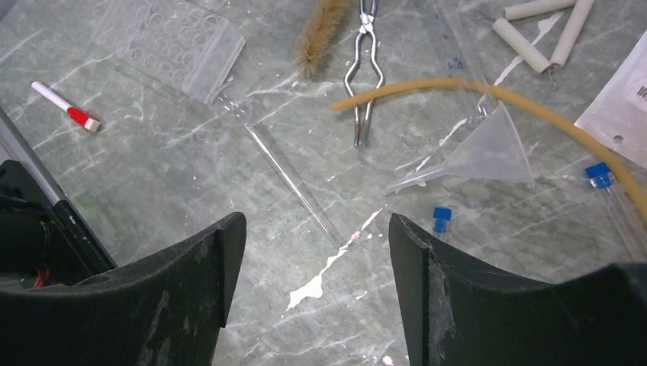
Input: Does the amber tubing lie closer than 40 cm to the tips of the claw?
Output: Yes.
